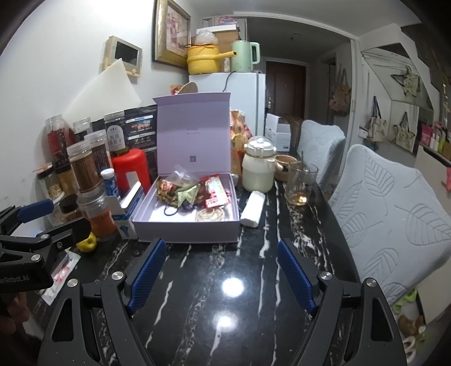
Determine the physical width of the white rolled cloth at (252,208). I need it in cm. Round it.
around 4 centimeters

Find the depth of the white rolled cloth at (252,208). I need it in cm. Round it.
around 42 centimeters

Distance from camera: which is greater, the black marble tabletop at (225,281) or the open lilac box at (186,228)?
the open lilac box

